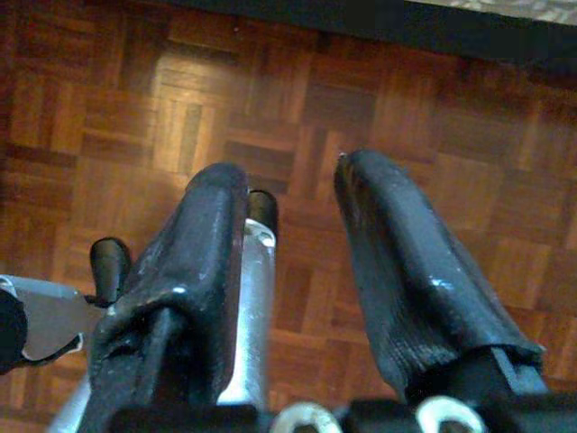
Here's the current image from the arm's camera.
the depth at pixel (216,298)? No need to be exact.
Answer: 6 centimeters
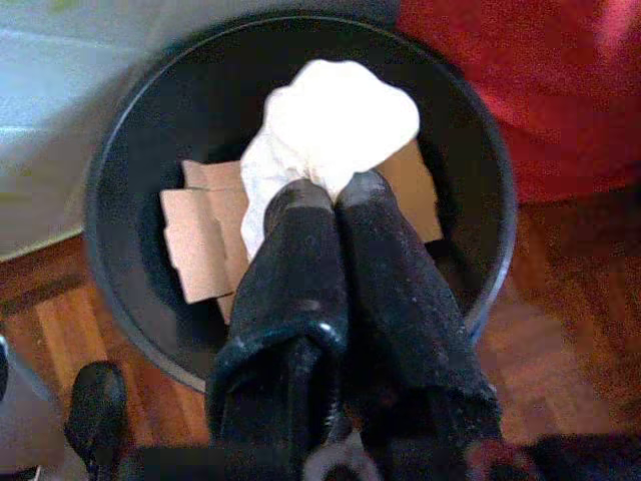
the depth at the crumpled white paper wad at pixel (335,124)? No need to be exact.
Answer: 9 centimeters
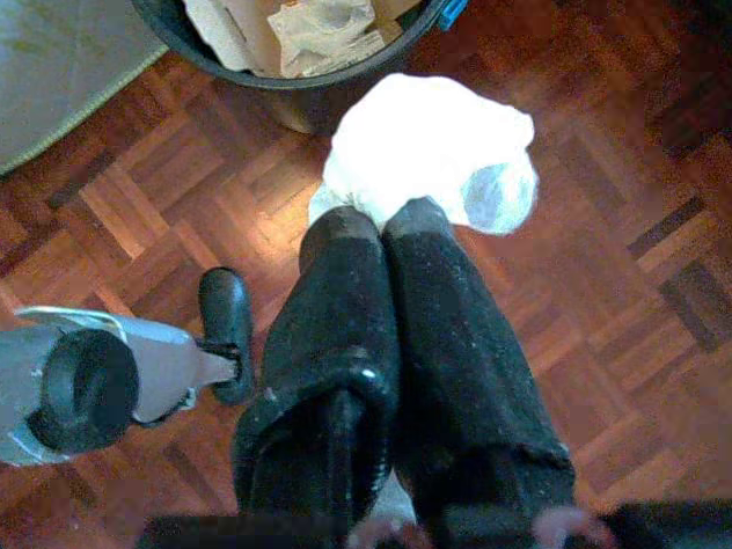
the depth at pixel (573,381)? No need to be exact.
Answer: 66 centimeters
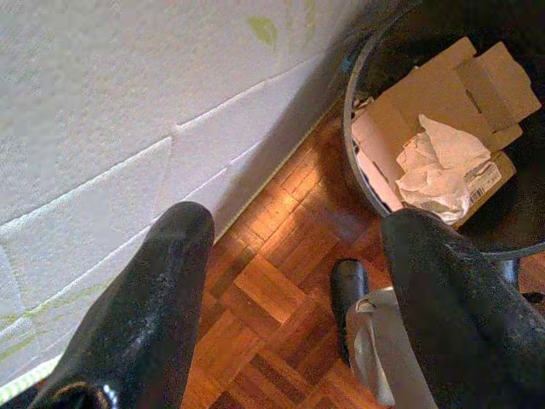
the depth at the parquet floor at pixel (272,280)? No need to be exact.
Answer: 63 centimeters
